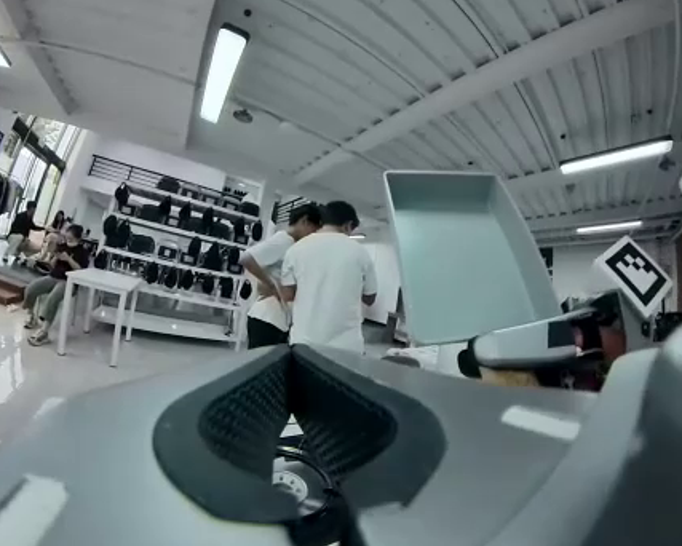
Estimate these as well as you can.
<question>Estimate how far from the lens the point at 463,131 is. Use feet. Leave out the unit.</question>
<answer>7.6</answer>
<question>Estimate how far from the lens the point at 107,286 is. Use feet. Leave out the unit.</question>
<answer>5.0</answer>
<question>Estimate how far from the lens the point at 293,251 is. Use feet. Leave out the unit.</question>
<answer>4.1</answer>
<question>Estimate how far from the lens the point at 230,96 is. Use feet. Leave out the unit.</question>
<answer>6.5</answer>
